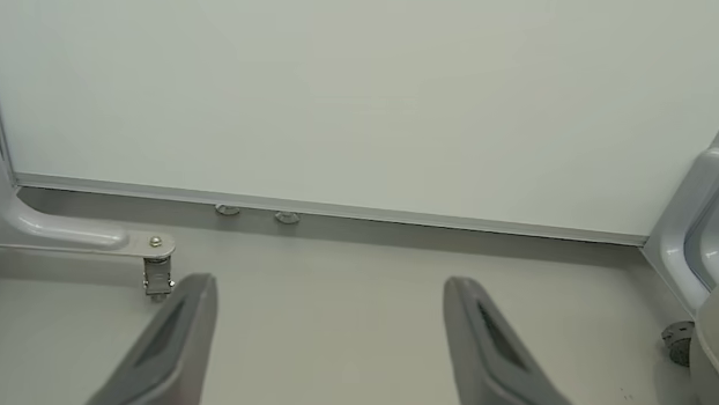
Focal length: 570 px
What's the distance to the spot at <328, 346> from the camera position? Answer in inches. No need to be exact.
27in

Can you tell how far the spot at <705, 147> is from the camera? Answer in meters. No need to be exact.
0.82m

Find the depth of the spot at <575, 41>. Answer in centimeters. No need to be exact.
71cm

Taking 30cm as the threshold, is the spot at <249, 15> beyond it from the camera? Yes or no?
yes

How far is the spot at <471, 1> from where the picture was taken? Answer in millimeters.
673mm

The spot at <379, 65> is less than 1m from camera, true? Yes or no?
yes

